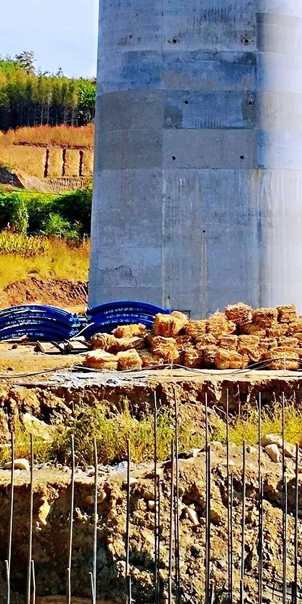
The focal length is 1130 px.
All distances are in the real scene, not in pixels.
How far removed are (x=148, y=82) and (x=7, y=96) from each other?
58834mm

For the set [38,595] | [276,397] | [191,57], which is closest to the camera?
[38,595]

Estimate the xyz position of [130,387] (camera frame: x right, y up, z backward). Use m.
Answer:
(-0.24, -1.01, -13.66)

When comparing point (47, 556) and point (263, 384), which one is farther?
point (263, 384)

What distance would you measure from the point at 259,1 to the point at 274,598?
38.8ft

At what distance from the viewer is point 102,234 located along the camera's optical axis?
20.3m

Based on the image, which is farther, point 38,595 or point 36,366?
point 36,366

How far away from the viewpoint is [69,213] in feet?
159

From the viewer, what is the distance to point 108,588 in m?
11.1

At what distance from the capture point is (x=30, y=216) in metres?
47.5

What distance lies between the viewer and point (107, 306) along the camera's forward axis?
18063 millimetres

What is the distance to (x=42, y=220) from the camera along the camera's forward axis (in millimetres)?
47175

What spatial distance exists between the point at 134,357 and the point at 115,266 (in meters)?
5.19

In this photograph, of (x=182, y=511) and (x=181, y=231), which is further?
(x=181, y=231)

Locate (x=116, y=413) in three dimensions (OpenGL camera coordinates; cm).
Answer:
(-40, -129, -1339)

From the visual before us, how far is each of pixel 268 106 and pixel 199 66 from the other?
4.62 feet

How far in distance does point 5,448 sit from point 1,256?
79.8 ft

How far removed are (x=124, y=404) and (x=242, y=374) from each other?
187 centimetres

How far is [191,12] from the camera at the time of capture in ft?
64.3

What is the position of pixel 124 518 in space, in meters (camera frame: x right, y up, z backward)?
(-0.26, -2.11, -11.35)

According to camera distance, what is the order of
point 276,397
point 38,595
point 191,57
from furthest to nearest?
point 191,57, point 276,397, point 38,595

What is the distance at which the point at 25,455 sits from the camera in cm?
1263

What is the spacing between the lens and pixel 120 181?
20.0 m
